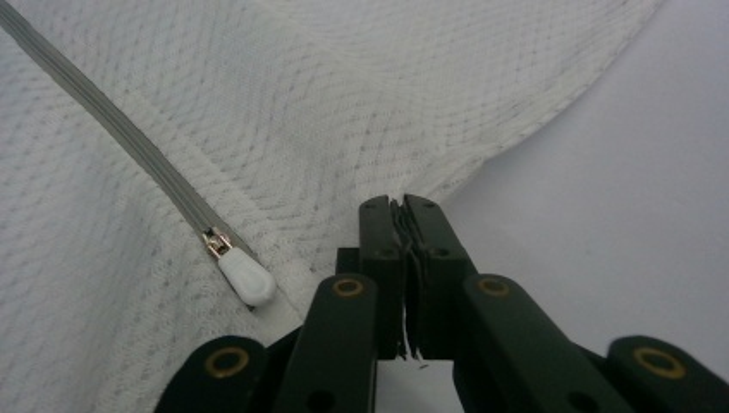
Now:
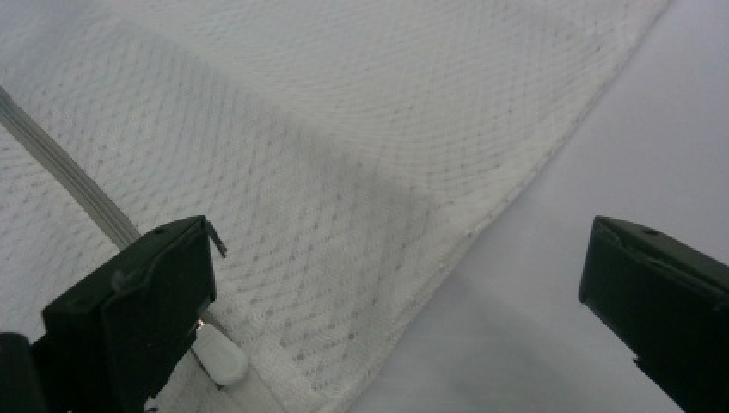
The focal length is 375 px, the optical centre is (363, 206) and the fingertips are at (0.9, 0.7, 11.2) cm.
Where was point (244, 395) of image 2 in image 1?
[272, 316]
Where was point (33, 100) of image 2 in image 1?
[54, 27]
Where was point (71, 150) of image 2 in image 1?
[96, 79]
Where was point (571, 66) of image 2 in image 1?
[596, 19]
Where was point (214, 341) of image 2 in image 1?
[242, 263]
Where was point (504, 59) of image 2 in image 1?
[530, 9]
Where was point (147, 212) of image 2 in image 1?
[176, 142]
